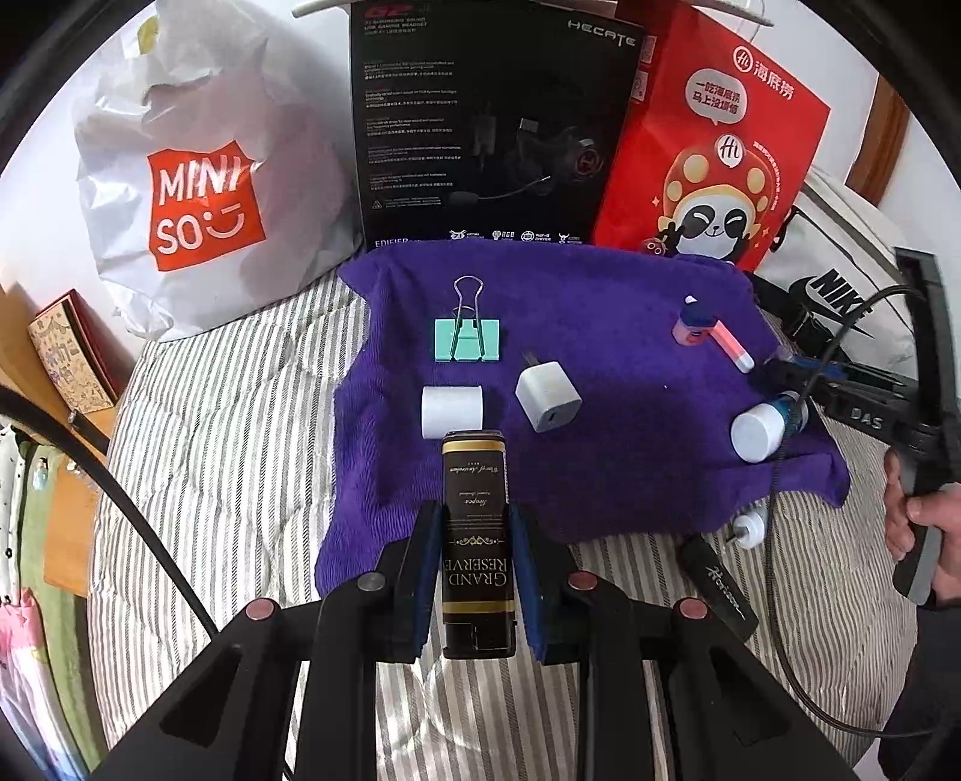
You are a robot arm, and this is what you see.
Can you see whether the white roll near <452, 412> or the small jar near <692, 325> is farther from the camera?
the small jar
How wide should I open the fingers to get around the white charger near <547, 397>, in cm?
3.0 centimeters
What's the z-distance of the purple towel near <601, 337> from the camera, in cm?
25.9 centimeters
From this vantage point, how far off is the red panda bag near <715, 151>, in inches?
8.1 inches
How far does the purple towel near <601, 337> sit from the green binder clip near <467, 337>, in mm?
104 millimeters
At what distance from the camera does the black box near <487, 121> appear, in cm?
20.4 centimeters
